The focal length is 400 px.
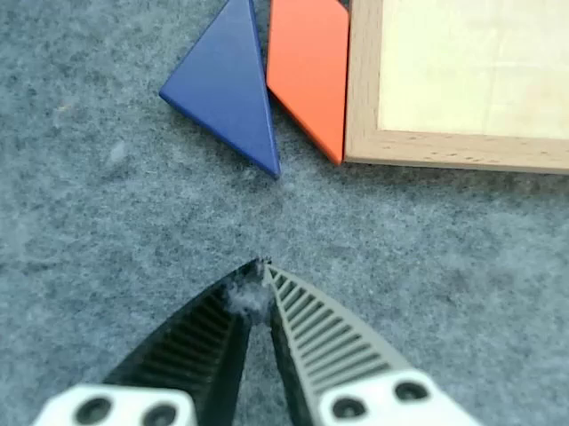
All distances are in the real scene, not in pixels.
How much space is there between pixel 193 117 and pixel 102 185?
39mm

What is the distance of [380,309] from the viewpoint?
13.0 centimetres

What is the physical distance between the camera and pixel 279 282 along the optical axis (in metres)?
0.117

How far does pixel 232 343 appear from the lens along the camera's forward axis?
10.0cm

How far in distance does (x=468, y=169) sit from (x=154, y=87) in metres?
0.109

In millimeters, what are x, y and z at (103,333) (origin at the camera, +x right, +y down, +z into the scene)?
(-60, 39, 133)

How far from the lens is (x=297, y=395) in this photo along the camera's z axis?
0.276ft

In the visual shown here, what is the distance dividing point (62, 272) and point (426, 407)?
119mm

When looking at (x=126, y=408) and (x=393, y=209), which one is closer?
(x=126, y=408)

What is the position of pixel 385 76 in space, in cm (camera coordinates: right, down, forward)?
(3.3, -4.5, 13.2)

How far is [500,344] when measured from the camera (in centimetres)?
12.8

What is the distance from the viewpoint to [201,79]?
5.06 inches

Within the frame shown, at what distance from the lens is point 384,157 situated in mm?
125

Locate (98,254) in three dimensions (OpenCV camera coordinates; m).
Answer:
(-0.062, 0.013, 0.135)

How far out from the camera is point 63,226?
0.136 meters

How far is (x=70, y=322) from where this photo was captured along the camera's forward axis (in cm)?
13.4

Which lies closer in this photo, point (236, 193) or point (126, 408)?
point (126, 408)

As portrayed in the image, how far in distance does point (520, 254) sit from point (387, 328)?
4.9 cm

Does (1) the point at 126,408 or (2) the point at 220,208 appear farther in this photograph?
(2) the point at 220,208

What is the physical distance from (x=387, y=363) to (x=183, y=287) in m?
0.074

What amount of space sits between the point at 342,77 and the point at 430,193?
1.85 inches
